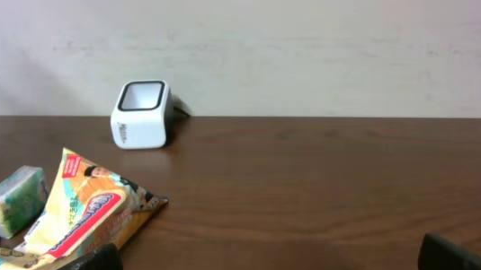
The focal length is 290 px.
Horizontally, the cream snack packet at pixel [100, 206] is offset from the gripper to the left.
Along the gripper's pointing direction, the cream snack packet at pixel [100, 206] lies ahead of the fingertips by 6.6 inches.
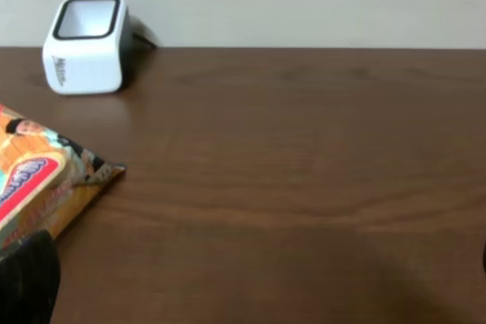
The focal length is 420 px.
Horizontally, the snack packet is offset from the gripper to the left.
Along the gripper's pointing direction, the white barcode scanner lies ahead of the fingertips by 15.0 inches.
